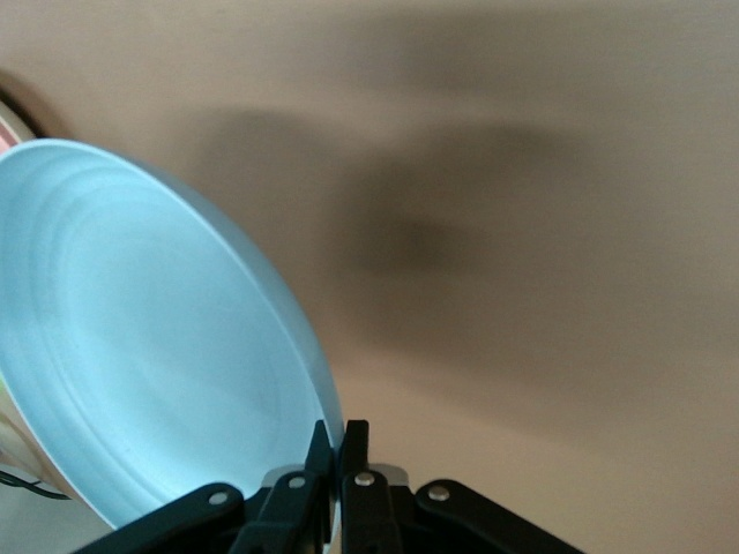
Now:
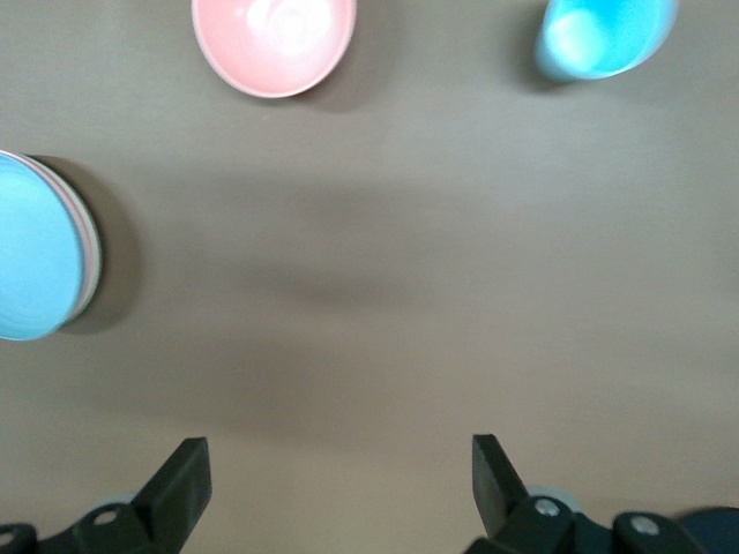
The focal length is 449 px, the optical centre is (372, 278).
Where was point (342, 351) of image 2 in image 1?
[365, 334]
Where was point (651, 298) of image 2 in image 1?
out of view
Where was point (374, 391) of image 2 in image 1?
[415, 391]
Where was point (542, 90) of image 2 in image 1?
out of view
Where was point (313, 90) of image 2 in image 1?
out of view
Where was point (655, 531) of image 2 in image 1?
on the gripper
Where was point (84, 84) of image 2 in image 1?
out of view
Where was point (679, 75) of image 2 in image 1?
out of view
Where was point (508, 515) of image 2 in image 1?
on the gripper
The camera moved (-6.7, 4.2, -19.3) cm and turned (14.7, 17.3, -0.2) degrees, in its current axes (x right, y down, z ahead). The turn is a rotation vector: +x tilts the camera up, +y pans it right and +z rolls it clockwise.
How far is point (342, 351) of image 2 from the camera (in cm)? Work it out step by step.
Match in image 1: (365, 334)
Lens distortion: small
Corrected for the turn = (365, 334) rotated by (-14.7, -17.3, 0.2) degrees = (218, 465)
Parallax in x = 218 − 342 = -124 px
Pixels from centre = 218 − 372 = -154 px
Depth = (focal length × move right − pixels from centre × move ahead) / parallax = (449 × (-6.7) − (-154) × (-19.3)) / (-124) = (-3008.3 − 2972.2) / (-124) = -5980.5 / (-124) = 48.2 cm
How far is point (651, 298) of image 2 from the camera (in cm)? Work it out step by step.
Match in image 1: out of view, so can't triangulate
Estimated depth ≈ 42.2 cm
